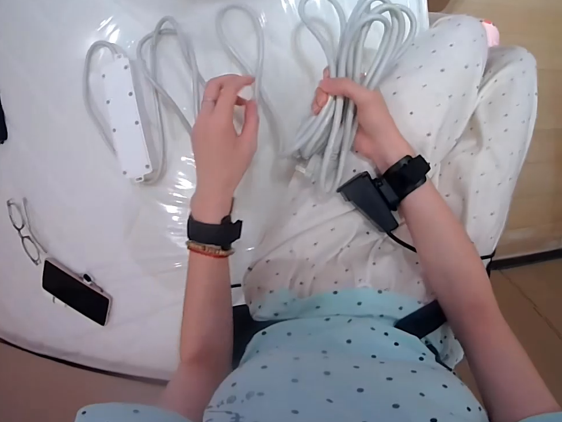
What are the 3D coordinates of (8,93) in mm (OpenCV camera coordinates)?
(-566, -220, 533)

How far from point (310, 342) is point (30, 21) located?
72.9 centimetres

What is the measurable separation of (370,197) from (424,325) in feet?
0.519

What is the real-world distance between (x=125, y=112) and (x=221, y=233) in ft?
0.804

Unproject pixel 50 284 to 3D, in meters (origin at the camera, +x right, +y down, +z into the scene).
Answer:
(-0.482, 0.163, 0.615)

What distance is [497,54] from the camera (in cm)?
44.0

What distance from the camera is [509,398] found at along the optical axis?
8.56 inches

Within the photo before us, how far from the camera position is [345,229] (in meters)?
0.415

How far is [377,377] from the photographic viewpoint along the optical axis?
0.238 meters

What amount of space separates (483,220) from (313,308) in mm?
250

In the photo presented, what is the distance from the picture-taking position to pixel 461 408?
21.1 centimetres

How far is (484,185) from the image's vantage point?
0.409 m

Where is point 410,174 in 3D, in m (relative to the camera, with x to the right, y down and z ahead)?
(0.137, -0.037, 0.357)

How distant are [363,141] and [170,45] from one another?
1.008 ft

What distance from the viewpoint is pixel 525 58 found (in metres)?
0.415

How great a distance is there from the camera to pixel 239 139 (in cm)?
36.1

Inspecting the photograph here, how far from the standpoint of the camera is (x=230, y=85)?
35.4cm

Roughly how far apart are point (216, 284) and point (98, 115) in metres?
0.337
